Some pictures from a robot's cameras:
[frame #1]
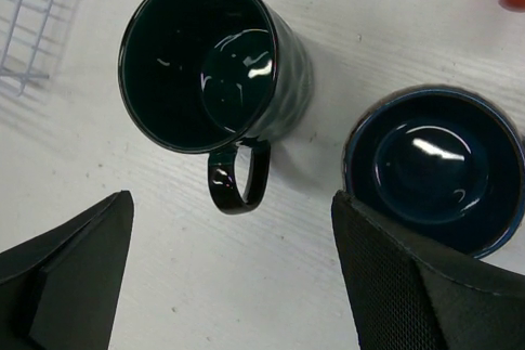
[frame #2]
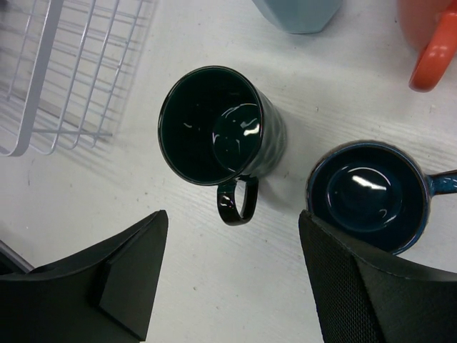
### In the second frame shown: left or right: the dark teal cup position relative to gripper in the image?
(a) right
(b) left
(a) right

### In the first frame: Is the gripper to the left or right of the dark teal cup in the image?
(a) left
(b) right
(a) left

